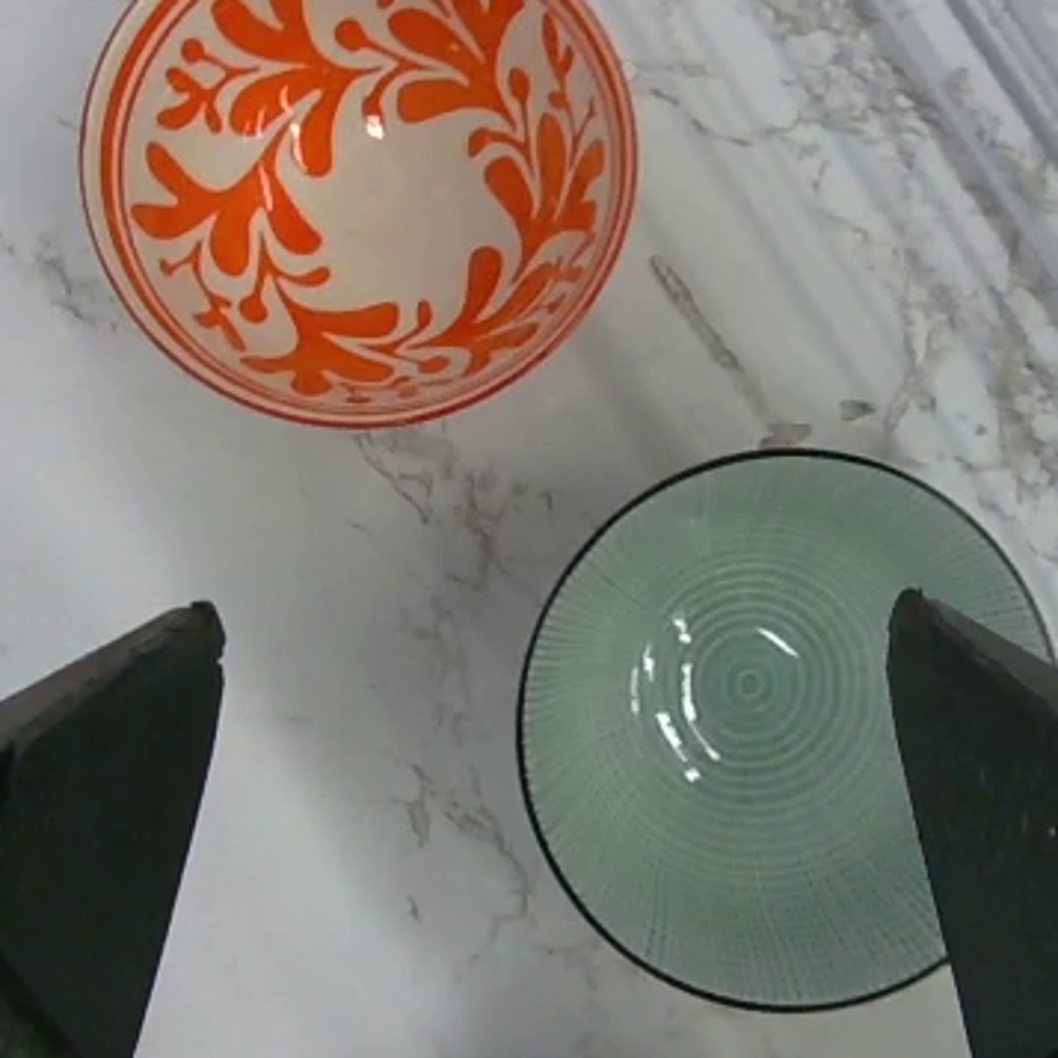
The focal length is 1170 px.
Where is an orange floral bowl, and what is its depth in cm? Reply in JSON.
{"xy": [360, 122], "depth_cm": 28.3}
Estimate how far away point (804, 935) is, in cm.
24.8
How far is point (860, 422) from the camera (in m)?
0.300
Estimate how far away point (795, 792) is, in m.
0.275
